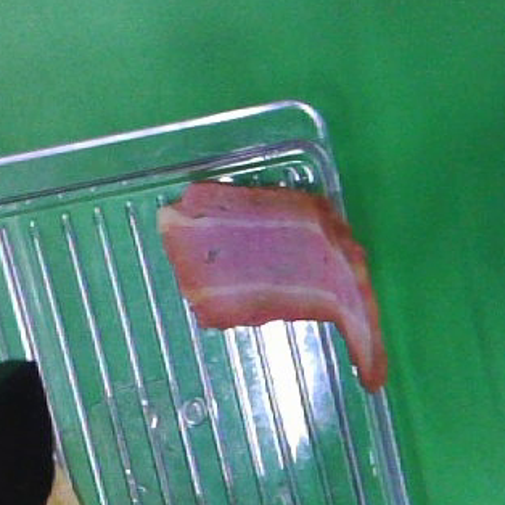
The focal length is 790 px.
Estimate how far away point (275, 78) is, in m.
0.27
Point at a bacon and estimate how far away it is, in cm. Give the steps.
Location: (258, 254)
Edge pixels: (262, 321), (310, 195)
Size in the image = sqrt((310 - 262)**2 + (321 - 195)**2) = 135 px
Real size ~ 4.5 cm
Distance from the camera = focal length * real size / size in the image = 790 * 4.5 / 135 = 26.3 cm
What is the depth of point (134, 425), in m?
0.28
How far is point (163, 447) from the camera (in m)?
0.28
